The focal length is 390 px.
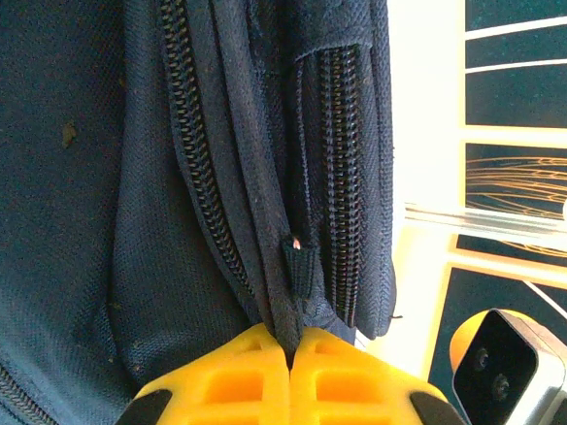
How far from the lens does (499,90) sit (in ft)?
1.705

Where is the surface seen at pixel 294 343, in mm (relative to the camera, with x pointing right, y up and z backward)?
(2, -27, -80)

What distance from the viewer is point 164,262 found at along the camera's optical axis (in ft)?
0.298

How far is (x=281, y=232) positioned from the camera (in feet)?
0.260

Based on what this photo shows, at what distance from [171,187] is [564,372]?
13.7 cm

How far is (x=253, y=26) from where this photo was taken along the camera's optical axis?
0.071m

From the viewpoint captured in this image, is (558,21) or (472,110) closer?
(558,21)

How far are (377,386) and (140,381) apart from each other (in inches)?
2.62

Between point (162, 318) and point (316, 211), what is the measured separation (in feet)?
0.157

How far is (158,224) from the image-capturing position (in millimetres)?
88

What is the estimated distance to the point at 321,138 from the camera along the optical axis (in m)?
0.075

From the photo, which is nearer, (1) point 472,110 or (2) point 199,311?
(2) point 199,311

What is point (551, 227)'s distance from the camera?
0.728 metres

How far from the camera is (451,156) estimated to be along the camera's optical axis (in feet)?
2.198

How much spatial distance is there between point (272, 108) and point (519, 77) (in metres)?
0.540

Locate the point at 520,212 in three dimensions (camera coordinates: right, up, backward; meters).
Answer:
(0.463, 0.001, -0.739)

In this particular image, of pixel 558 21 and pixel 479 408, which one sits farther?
pixel 558 21
